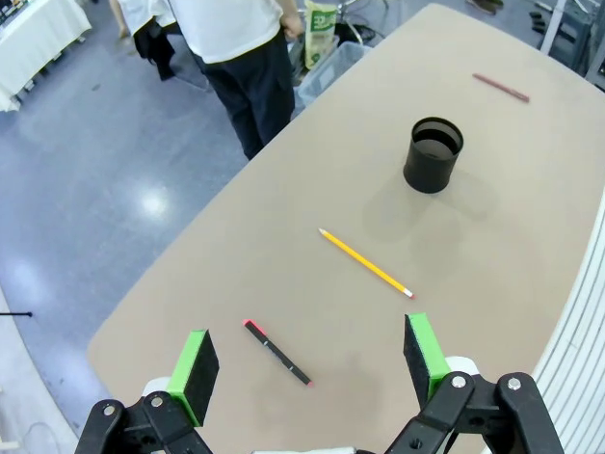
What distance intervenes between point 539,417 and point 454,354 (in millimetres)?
433

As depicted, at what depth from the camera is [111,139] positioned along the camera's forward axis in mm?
2107

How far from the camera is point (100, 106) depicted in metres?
2.305

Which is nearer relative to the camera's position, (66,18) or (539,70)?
(539,70)

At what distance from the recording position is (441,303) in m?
0.486

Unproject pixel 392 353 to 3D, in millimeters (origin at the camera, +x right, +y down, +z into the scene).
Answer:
(129, 180, 466)

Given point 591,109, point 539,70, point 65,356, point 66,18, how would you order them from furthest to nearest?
point 66,18
point 65,356
point 539,70
point 591,109

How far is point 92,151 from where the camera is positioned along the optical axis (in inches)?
82.57

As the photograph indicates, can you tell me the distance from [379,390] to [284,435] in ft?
0.487

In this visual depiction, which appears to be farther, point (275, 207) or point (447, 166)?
point (275, 207)

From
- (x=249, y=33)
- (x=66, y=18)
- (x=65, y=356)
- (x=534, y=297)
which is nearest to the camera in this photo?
(x=534, y=297)

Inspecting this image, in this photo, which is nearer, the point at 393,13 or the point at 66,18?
the point at 393,13

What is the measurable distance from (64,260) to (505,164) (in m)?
2.197

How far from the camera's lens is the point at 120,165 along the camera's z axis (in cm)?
198.5

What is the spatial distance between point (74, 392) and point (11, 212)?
158.0 cm

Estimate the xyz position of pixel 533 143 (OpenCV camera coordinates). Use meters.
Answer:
(0.461, -0.170, 0.579)

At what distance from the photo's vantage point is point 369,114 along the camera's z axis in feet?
2.135

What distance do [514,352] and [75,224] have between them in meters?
2.250

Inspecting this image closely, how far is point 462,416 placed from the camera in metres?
0.084

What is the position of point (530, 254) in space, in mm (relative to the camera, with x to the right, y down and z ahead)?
(378, 45, 493)

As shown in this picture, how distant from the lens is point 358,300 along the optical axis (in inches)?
19.91

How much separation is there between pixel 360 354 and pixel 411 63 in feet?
2.031

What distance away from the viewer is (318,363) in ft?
1.555
